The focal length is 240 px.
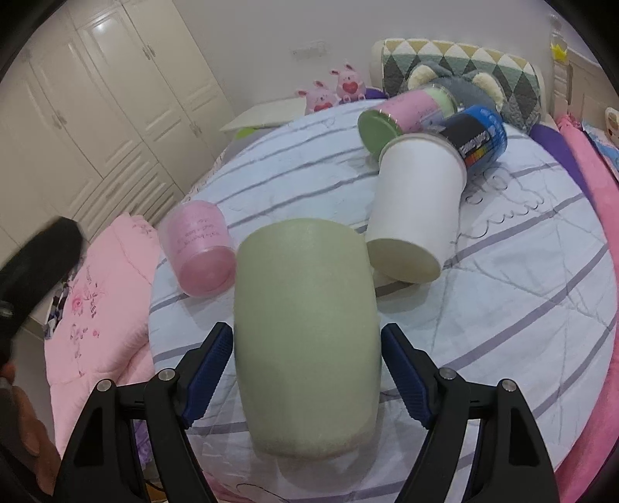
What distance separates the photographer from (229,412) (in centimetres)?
13.4

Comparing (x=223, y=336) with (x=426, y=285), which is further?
(x=426, y=285)

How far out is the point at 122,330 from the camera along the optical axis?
1.616 feet

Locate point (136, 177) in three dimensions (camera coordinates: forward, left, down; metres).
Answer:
(1.305, 1.202, -0.631)

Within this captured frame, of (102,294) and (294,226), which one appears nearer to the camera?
(294,226)

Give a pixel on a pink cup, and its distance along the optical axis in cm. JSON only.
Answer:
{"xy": [201, 248], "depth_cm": 16.4}

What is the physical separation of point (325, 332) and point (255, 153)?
0.332m

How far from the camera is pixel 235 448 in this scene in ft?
0.384

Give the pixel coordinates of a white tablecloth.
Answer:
(522, 294)

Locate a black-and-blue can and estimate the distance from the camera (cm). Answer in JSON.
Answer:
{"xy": [479, 136], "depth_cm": 14.1}

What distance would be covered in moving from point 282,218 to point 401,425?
0.647ft

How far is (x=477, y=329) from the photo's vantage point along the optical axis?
115mm

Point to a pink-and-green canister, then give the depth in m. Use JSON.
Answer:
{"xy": [402, 112], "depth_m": 0.184}

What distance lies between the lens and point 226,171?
1.098 ft

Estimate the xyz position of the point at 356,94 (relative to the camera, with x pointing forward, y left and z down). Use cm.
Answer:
(69.0, -18.6, -61.7)

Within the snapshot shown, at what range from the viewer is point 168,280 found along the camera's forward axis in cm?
23.2

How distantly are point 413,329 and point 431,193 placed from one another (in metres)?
0.083

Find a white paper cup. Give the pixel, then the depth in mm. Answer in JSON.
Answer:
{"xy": [417, 209], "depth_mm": 121}

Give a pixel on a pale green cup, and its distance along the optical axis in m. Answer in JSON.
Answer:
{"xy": [306, 341], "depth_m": 0.086}

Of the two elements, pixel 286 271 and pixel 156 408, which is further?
pixel 286 271

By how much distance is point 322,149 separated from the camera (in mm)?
285

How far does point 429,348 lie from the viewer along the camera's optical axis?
12.2 cm
